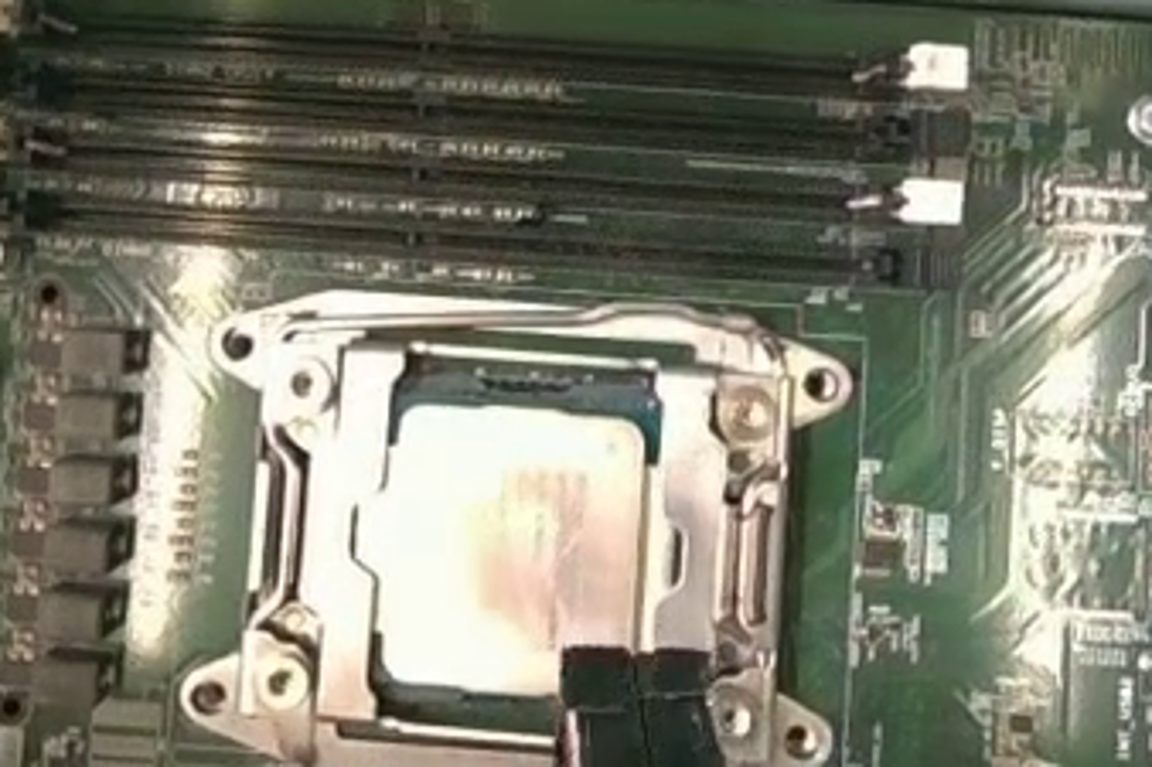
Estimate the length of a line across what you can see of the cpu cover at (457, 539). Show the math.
Physical size ≈ 8.1 cm
Endpoints: (257, 526), (778, 560)
Size in the image = √((778 − 257)² + (560 − 526)²) = 522 px
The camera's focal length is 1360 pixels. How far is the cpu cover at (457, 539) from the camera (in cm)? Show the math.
Distance = focal length × physical size ÷ size in the image = 1360 × 8.1 ÷ 522 = 21.1 cm
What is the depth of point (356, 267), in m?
0.220
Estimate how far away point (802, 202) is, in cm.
21.6
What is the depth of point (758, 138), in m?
0.218
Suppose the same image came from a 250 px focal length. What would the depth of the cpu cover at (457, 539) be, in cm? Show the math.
Distance = focal length × physical size ÷ size in the image = 250 × 8.1 ÷ 522 = 3.9 cm
